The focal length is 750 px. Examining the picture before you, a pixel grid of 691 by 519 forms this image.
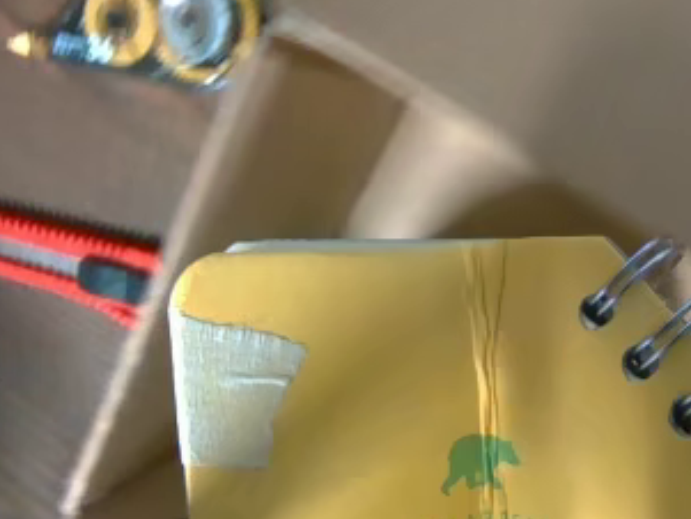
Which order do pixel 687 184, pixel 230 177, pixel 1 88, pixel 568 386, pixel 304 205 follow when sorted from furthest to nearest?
pixel 1 88 > pixel 304 205 > pixel 230 177 > pixel 687 184 > pixel 568 386

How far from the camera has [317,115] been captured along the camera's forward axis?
196mm

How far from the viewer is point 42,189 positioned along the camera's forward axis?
0.314 m

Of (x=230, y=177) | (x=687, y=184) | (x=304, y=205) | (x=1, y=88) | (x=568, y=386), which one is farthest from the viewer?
(x=1, y=88)

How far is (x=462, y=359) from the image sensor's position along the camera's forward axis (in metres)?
0.082

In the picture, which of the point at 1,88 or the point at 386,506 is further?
the point at 1,88

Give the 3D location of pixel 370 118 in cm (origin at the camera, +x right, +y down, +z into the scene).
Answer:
(0.9, -4.3, 23.5)

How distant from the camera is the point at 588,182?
142 mm

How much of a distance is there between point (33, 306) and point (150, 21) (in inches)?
5.01

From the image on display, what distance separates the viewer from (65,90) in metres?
0.303

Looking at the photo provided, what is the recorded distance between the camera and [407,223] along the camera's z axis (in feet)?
0.846

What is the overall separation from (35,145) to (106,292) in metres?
0.064

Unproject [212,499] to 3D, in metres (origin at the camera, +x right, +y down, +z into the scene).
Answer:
(-0.014, 0.026, 0.082)

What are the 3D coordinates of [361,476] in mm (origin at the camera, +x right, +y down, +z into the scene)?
(2, 24, 82)

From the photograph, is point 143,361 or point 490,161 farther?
point 490,161

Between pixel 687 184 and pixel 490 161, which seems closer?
pixel 687 184

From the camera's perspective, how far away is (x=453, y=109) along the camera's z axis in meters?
0.149

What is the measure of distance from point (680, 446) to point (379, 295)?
1.46 inches

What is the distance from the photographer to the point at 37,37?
291mm

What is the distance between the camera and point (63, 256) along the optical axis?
304 millimetres

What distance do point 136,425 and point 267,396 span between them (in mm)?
133

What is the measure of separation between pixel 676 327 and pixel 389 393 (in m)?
0.033

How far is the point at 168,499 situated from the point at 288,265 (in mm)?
158
